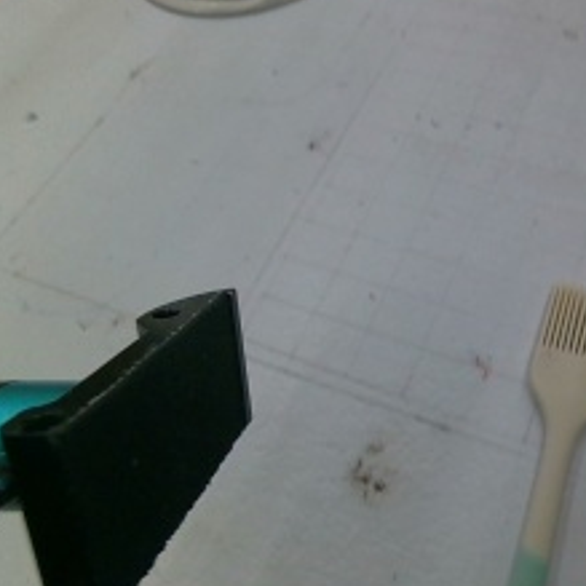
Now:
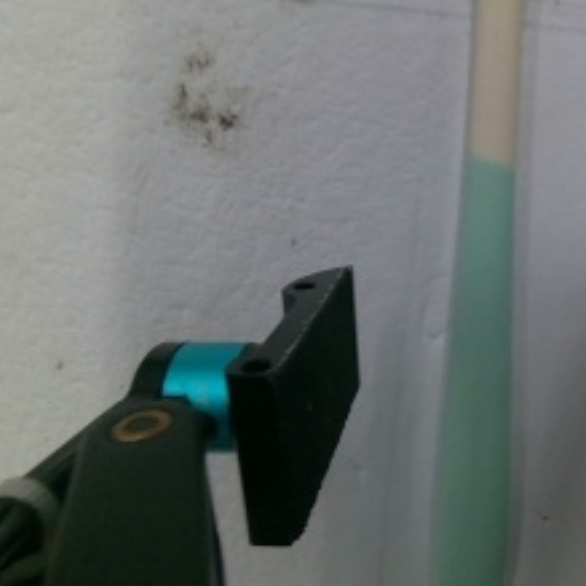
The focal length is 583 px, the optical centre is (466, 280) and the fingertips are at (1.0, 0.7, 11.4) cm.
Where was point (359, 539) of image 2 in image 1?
out of view
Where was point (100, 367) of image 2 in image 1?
out of view
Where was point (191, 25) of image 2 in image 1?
[377, 427]
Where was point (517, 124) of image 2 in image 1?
[555, 533]
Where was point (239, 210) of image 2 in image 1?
[367, 545]
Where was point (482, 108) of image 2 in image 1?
[535, 517]
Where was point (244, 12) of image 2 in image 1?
[409, 427]
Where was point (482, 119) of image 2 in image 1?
[533, 525]
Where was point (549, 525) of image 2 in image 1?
out of view
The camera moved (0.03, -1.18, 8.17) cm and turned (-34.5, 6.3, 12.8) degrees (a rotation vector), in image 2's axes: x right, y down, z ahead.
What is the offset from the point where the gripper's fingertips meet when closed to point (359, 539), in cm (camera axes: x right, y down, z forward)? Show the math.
Match in image 1: out of view, so can't triangulate
Depth: about 13.5 cm
Right of the camera = (x - centre x) * depth / focal length = (359 - 466) * 13.5 / 583 = -2.5 cm
Down from the camera = (y - centre y) * depth / focal length = (539 - 280) * 13.5 / 583 = 6.0 cm
From the fingertips = (right, down, depth) - fingertips = (-2.5, 6.0, 13.5) - (1.0, 0.7, 11.4) = (-3.5, 5.3, 2.1) cm
Between the fingers? no
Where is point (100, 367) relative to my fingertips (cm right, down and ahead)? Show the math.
Match in image 1: out of view, so can't triangulate
Depth: about 12.9 cm
Right of the camera = (x - centre x) * depth / focal length = (100 - 466) * 12.9 / 583 = -8.1 cm
Down from the camera = (y - centre y) * depth / focal length = (367 - 280) * 12.9 / 583 = 1.9 cm
From the fingertips = (right, down, depth) - fingertips = (-8.1, 1.9, 12.9) - (1.0, 0.7, 11.4) = (-9.1, 1.2, 1.5) cm
Between the fingers? no
